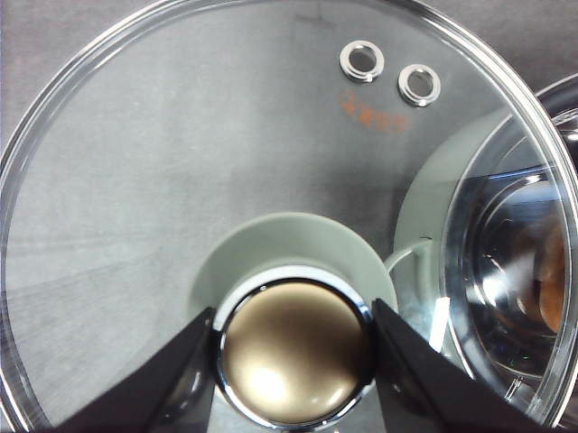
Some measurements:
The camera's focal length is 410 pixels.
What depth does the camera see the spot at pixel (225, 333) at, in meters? ~0.107 m
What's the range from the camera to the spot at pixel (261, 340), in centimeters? ~10.4 cm
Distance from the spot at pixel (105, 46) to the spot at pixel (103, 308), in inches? ~12.2 in
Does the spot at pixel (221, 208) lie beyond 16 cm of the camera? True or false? true
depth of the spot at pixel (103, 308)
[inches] ~15.3 in
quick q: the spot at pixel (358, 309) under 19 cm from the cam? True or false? true
